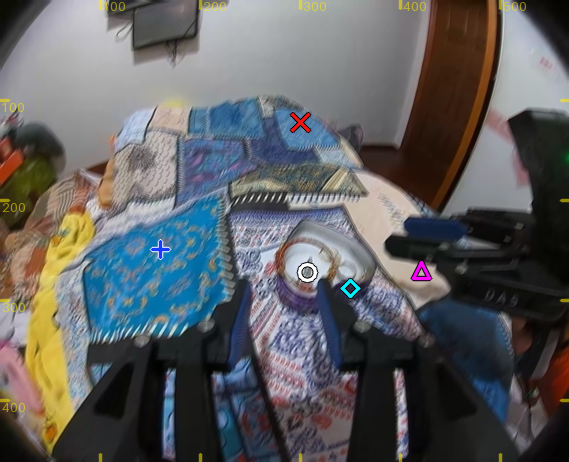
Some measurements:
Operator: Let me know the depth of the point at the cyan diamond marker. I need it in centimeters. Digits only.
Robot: 20.0
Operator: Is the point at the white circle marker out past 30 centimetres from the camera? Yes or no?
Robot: No
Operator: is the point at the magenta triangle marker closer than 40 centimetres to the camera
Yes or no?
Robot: Yes
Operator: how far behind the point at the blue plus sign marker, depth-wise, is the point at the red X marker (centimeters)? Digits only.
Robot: 47.3
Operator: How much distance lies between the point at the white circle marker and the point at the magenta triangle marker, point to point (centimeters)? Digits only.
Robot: 17.2
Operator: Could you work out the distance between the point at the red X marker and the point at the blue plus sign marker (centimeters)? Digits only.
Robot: 65.4
